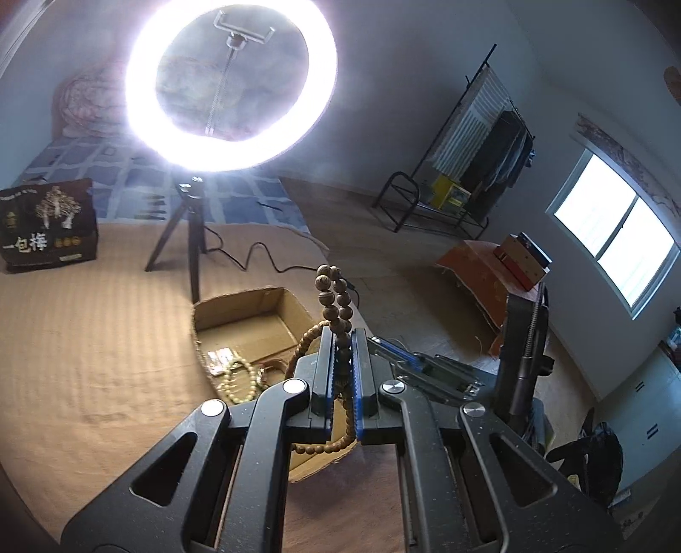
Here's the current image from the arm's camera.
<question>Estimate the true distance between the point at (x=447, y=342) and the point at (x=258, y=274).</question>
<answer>1.03 metres</answer>
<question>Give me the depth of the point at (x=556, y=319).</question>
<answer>2.25 metres</answer>
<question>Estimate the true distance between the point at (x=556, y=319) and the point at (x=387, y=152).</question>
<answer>2.64 metres</answer>
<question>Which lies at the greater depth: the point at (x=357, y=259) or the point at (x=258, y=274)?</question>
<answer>the point at (x=357, y=259)</answer>
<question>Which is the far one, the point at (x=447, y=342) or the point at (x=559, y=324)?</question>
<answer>the point at (x=559, y=324)</answer>
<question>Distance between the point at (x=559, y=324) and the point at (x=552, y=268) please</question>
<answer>0.68 metres</answer>
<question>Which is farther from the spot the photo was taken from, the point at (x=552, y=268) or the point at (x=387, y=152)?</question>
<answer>the point at (x=552, y=268)</answer>
